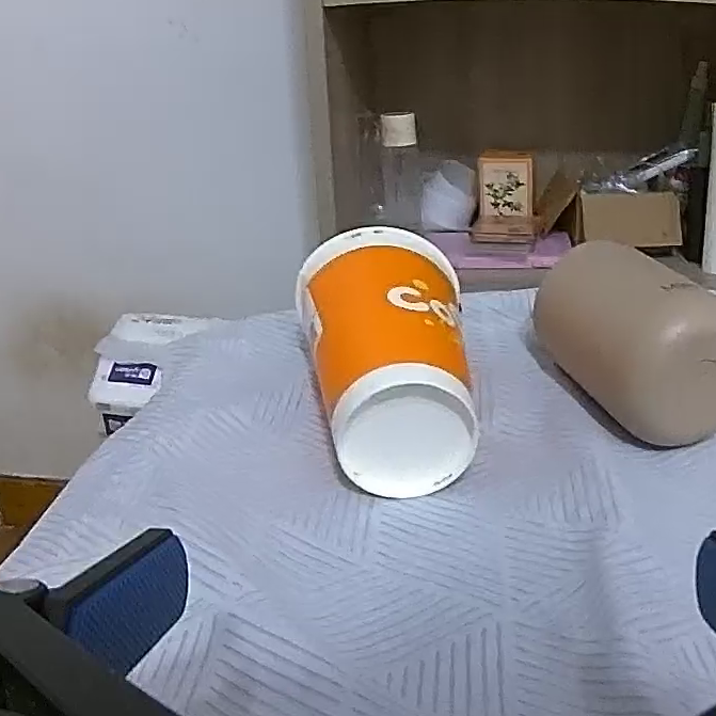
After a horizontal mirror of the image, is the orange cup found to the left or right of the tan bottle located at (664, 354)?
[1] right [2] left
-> 1
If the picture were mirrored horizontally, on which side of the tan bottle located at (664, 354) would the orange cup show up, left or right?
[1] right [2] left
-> 1
